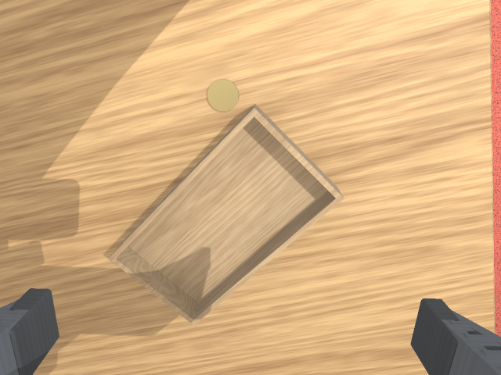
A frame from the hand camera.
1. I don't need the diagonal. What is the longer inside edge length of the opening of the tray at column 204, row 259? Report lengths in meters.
0.148
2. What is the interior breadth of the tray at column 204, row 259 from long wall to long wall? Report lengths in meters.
0.078
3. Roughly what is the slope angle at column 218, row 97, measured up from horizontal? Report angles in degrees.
0
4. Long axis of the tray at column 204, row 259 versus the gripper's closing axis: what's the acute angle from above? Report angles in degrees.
48
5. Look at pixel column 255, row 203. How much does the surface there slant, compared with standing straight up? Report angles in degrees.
90
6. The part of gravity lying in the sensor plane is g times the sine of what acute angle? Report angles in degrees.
20
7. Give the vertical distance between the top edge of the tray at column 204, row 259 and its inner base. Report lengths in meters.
0.021
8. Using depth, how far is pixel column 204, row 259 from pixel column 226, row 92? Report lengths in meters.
0.132
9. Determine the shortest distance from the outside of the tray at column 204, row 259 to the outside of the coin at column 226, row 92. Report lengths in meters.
0.009
